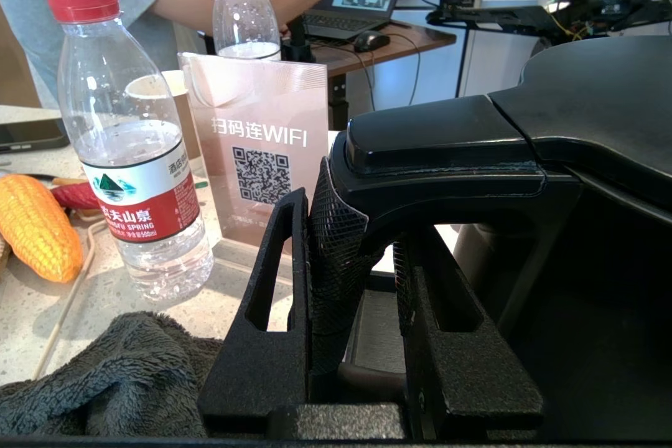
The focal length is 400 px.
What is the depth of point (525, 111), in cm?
10.1
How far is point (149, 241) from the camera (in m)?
0.27
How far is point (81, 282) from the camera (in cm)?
32.3
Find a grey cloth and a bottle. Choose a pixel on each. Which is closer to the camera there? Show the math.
Grey cloth: pixel (123, 391), depth ≈ 18.3 cm
Bottle: pixel (120, 117), depth ≈ 22.2 cm
Comparison: 18.3 < 22.2
Answer: grey cloth
